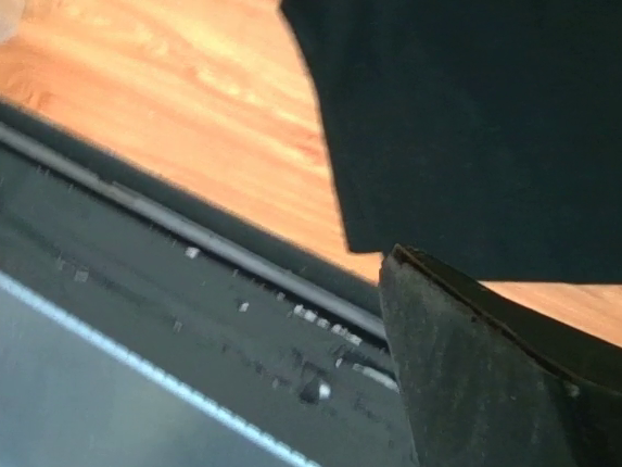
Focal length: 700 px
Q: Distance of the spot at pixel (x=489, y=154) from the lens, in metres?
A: ~0.301 metres
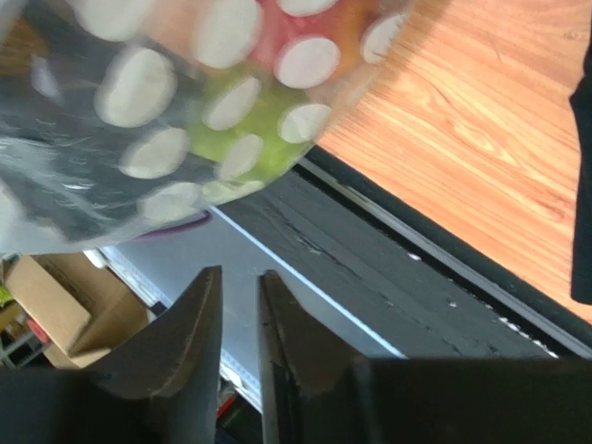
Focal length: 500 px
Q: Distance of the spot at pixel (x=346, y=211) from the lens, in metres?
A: ~0.399 metres
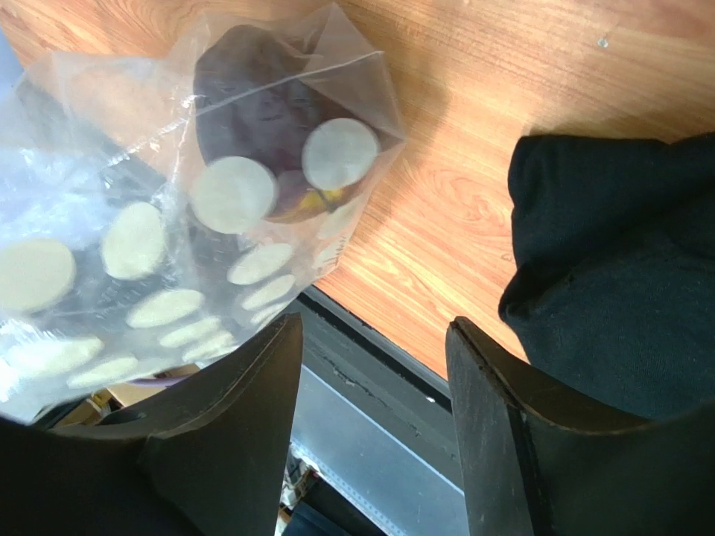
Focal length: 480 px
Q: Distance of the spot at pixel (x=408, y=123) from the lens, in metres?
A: ~0.213 metres
